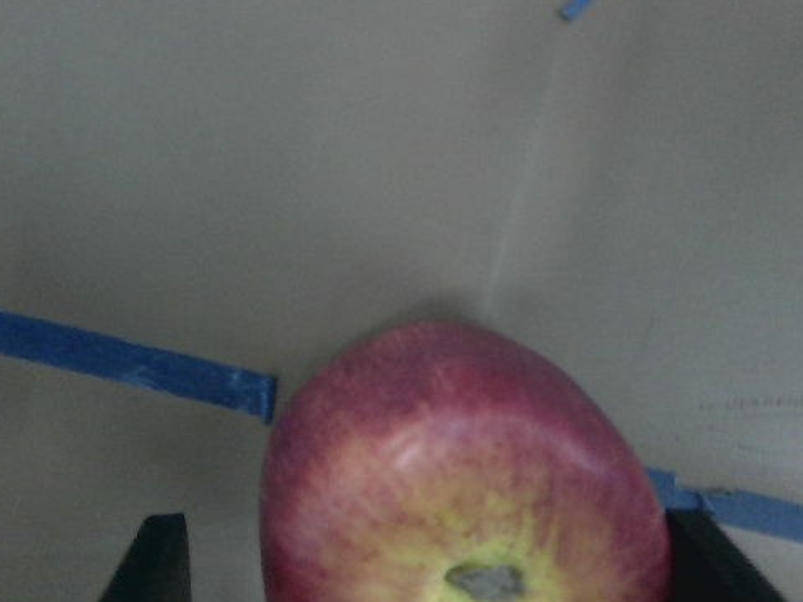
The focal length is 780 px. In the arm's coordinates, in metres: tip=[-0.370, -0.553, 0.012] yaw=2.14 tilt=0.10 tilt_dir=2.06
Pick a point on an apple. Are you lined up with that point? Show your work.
Apple: at (457, 502)
Spot straight below the gripper: (419, 528)
Gap right in the image: about 0.002 m
Gap up in the image: about 0.019 m
Image right, in the arm's axes = (cos(yaw), sin(yaw)) = (cos(2.14), sin(2.14)) = (-0.539, 0.842)
Image up, in the arm's axes = (-sin(yaw), cos(yaw)) = (-0.842, -0.539)
Move = gap right * image right + gap up * image up = 0.002 * (-0.539, 0.842) + 0.019 * (-0.842, -0.539) = (-0.017, -0.009) m
New position = tip + move = (-0.370, -0.553) + (-0.017, -0.009) = (-0.387, -0.562) m
Length of the move = sqrt((-0.017)^2 + (-0.009)^2) = 0.019 m
Lined up (within 0.02 m)? 0.019 < 0.02, so yes
